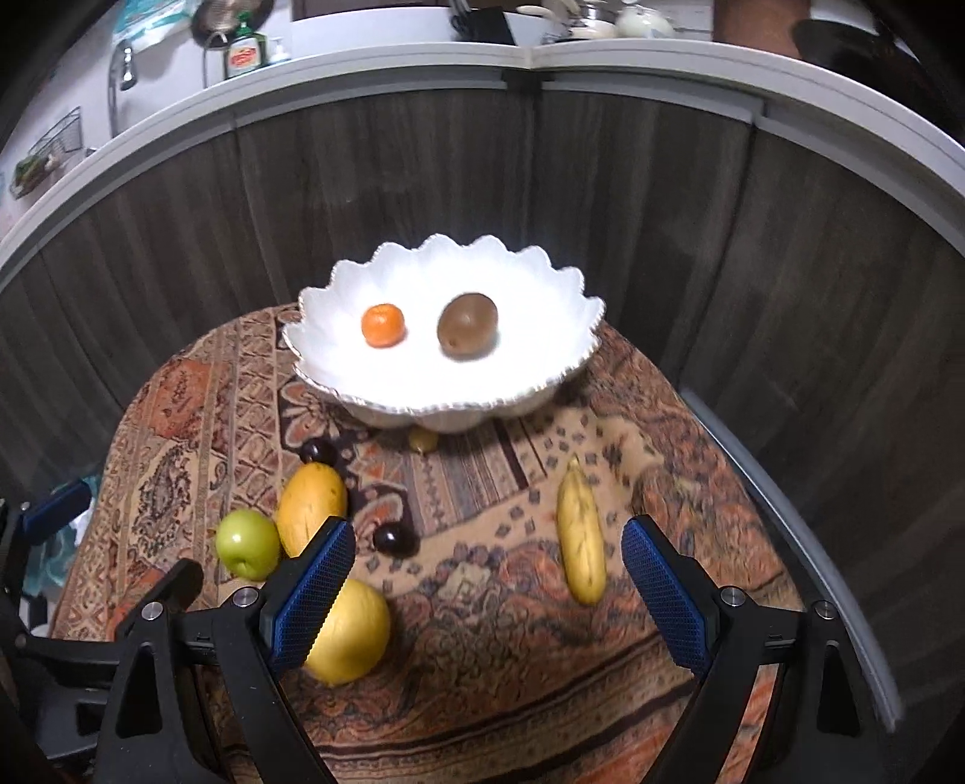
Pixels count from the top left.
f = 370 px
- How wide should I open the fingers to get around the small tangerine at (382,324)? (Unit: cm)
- I'd say 4.4 cm.
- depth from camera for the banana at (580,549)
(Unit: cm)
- About 20.6 cm.
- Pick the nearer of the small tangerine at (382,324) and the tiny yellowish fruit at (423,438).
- The tiny yellowish fruit, by the look of it.
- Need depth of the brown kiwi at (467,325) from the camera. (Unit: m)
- Roughly 0.321 m from the viewpoint.
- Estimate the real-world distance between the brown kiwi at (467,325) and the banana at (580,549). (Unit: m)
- Roughly 0.209 m in a straight line.
